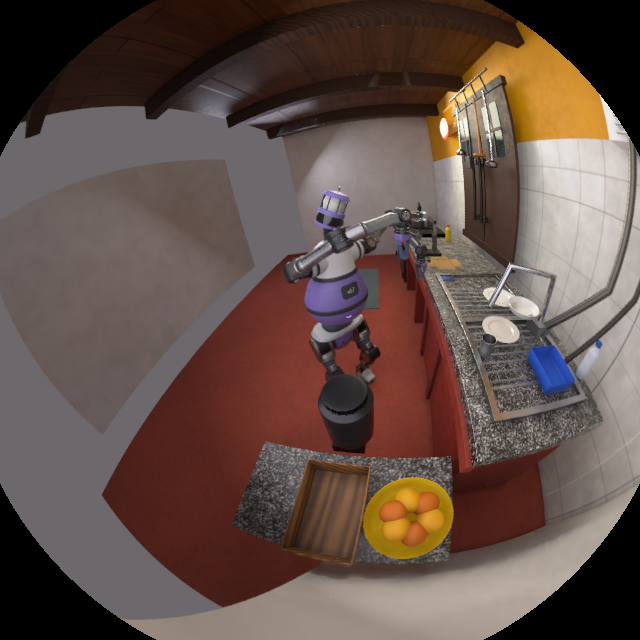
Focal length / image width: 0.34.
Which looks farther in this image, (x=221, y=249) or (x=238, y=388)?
(x=221, y=249)

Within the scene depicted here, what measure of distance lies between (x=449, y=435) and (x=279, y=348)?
2011mm

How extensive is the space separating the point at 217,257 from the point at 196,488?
4219 mm

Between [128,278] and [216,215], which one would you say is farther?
[216,215]

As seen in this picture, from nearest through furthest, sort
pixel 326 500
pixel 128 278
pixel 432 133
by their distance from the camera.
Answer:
pixel 326 500 → pixel 128 278 → pixel 432 133

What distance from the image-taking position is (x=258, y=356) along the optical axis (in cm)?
246.6

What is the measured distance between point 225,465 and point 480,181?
11.065 feet

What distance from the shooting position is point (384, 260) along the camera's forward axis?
4.205m

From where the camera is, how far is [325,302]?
3.950 feet

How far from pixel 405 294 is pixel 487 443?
2.724 m

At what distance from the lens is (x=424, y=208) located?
367.5 cm

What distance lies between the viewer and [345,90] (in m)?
1.384

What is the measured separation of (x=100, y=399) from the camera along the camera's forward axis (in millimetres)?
1670

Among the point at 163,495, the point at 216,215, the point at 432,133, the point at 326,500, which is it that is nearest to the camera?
the point at 326,500

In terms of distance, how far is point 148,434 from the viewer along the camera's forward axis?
1.629 meters

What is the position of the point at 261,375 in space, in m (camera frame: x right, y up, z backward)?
(-0.622, -0.590, -2.196)

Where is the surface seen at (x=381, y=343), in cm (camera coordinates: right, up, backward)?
(66.1, -25.2, -225.6)

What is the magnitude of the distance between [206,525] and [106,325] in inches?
105.53

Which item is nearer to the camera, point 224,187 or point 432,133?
point 432,133

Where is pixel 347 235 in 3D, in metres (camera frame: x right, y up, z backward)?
(0.112, 0.345, -0.835)

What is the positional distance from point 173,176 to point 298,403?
4.287 m

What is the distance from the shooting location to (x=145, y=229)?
2.419 metres

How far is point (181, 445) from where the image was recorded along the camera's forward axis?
5.030 feet
